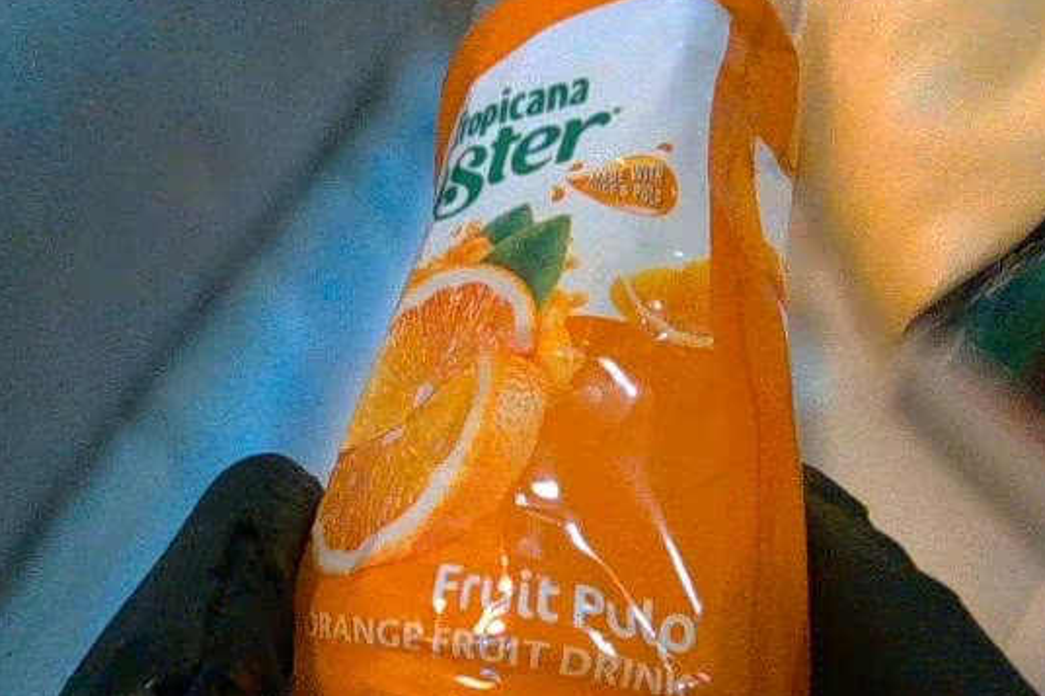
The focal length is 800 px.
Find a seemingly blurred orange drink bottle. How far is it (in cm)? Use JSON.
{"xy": [576, 425], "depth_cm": 7.0}
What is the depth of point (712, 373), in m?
0.073
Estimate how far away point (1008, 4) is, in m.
0.142
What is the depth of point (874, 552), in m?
0.070
